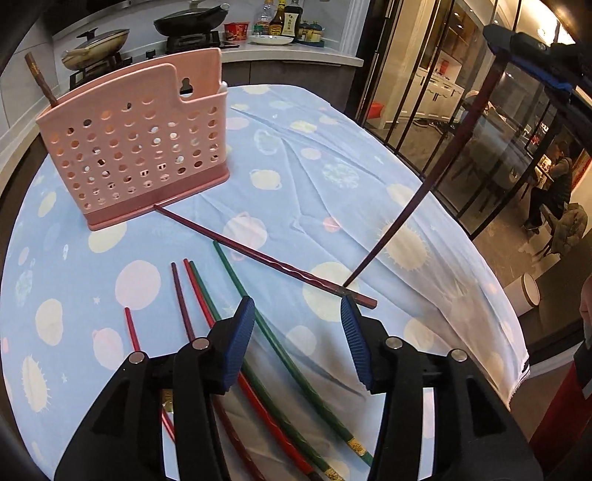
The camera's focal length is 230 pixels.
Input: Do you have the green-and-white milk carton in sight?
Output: No
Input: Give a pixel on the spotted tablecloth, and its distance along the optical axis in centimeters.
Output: (333, 155), 30.8 cm
